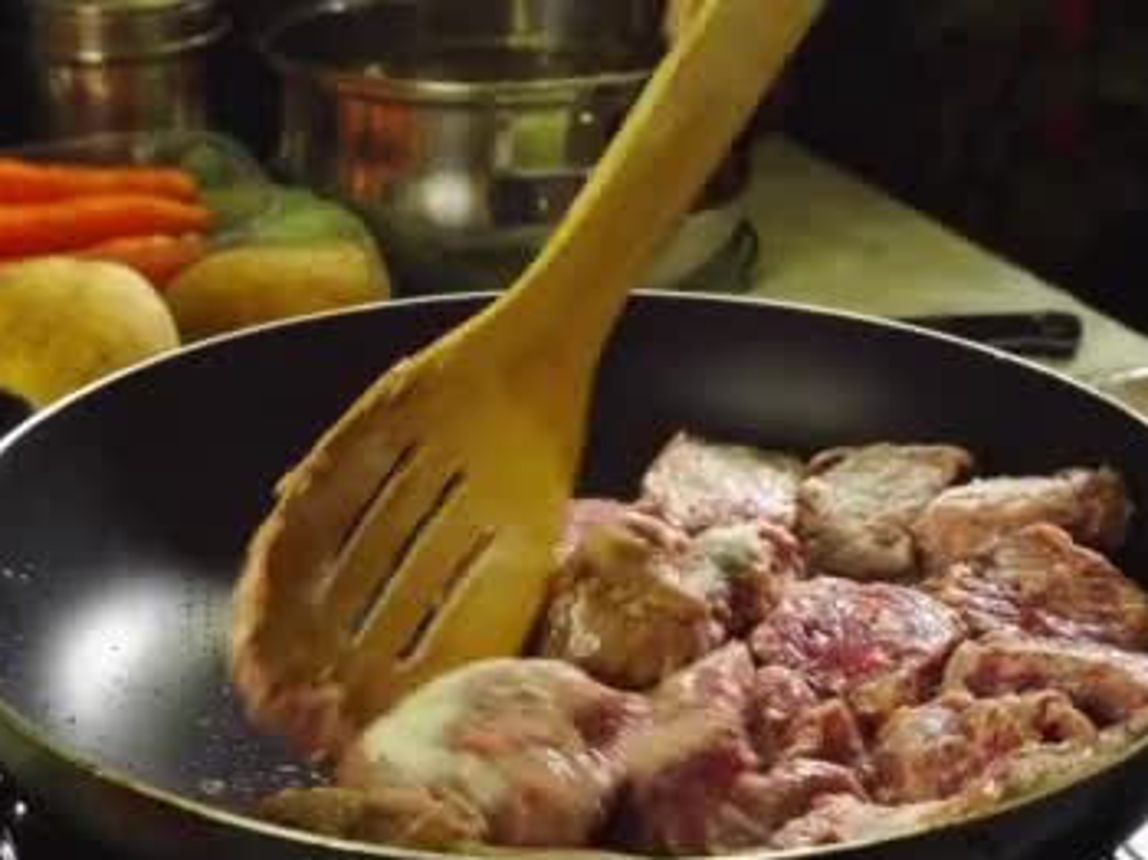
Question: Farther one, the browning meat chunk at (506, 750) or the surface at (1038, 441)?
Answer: the surface at (1038, 441)

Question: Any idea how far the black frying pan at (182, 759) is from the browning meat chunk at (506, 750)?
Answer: 114mm

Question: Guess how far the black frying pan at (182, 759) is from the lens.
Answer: 785mm

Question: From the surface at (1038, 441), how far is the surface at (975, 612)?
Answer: 61mm

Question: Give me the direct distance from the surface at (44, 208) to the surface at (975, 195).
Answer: 444mm

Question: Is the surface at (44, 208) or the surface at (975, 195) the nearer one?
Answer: the surface at (44, 208)

